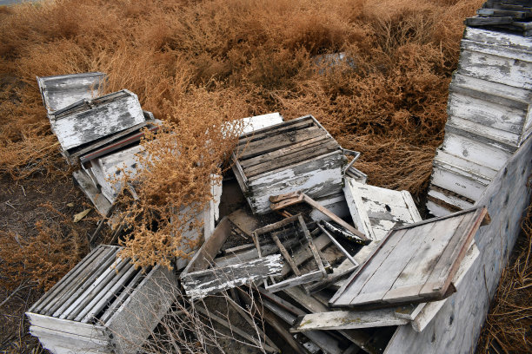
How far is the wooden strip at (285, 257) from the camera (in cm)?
271.1
